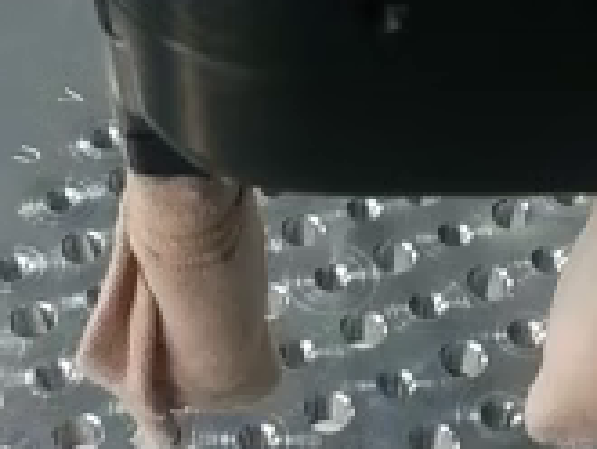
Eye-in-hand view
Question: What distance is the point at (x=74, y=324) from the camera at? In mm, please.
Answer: 212 mm

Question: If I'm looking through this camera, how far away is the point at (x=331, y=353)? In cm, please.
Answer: 21 cm

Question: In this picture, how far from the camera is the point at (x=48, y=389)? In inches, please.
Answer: 8 in

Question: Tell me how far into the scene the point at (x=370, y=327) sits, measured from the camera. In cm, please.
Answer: 21 cm

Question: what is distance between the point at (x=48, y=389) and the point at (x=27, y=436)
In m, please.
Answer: 0.01 m

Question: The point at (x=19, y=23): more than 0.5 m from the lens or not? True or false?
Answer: false

